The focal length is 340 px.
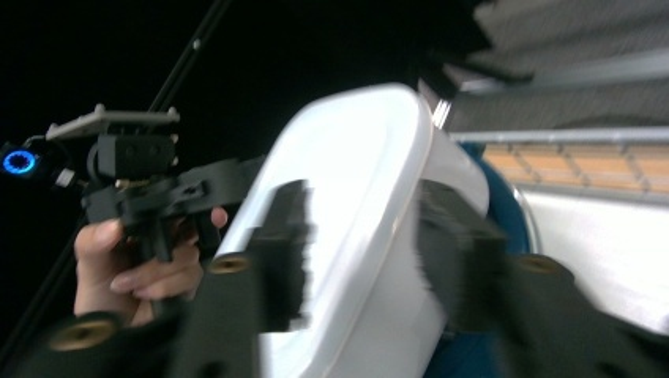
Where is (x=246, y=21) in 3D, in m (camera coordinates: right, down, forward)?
(-0.275, -0.530, 1.080)

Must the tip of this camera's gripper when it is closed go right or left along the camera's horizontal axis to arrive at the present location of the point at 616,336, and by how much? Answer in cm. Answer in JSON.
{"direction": "right", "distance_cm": 3.5}

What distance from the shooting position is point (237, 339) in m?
0.055

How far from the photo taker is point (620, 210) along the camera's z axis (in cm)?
33.7

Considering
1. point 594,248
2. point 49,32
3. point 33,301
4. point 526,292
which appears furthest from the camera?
point 33,301

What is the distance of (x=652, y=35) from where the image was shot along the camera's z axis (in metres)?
1.057

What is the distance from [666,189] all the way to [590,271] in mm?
101

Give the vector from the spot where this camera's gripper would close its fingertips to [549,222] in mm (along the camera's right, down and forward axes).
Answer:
(235, 32, 272)

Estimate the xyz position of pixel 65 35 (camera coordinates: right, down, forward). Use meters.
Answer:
(-0.698, -0.400, 0.886)

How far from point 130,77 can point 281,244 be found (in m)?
1.107

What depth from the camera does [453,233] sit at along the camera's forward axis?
0.076m

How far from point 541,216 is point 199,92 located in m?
0.988

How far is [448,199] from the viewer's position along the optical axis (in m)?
0.094

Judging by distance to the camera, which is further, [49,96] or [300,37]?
[300,37]

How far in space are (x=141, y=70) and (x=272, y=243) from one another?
110.6 cm

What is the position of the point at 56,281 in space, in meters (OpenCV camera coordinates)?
(-0.802, 0.268, 0.982)

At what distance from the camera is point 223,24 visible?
1051mm

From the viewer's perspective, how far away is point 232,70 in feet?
3.582

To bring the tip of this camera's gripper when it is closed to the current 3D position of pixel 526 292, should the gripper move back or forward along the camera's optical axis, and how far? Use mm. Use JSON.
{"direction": "back", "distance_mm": 48}

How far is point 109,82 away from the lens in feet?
3.122

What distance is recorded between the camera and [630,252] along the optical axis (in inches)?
12.46

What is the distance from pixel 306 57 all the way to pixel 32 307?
1.128 metres

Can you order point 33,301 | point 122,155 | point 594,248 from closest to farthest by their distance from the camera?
point 122,155 < point 594,248 < point 33,301

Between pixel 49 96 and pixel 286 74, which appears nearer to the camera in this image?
pixel 49 96

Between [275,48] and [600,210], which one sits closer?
[600,210]

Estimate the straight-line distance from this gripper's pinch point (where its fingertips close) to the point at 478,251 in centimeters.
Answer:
4.7

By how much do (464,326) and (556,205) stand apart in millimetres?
381
